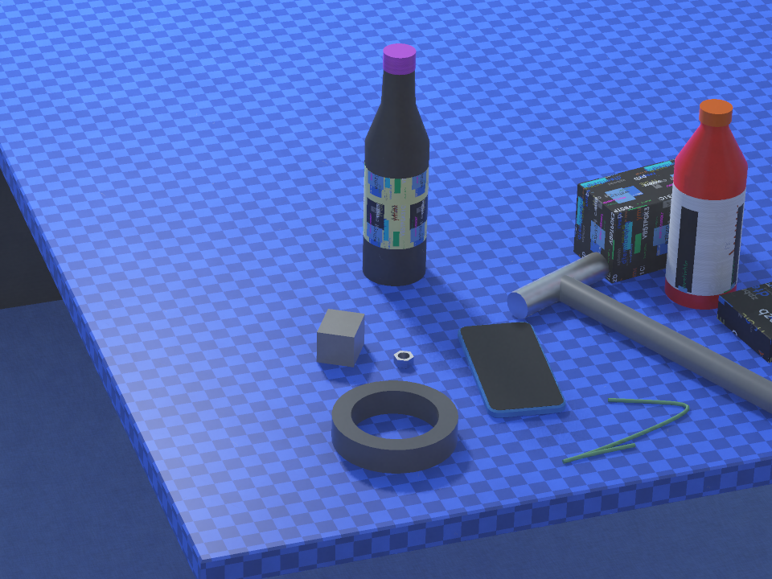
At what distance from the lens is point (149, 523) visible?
395.6cm

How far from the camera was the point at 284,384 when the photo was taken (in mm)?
2618

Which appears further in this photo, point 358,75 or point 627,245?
point 358,75

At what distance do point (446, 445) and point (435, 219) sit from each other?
0.417 meters

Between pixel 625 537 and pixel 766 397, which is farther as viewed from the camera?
pixel 625 537

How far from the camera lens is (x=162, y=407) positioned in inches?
101.67

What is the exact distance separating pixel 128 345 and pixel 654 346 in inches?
18.75

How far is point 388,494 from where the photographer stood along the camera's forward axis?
247.5cm

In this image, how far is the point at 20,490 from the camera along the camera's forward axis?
13.174ft

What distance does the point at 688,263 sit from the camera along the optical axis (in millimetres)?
2723

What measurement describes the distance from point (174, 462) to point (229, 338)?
20.6 cm

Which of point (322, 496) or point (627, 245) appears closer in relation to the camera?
point (322, 496)

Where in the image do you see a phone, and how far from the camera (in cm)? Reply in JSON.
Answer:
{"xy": [511, 370], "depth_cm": 263.1}

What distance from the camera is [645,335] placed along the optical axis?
2668 mm

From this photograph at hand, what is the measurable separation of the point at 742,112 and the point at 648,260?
1.184ft

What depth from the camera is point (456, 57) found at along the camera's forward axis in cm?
318.5

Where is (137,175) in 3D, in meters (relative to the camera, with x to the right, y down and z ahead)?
(-0.248, -0.114, 2.943)

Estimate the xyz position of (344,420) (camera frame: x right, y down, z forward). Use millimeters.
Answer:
(-35, 113, 2526)
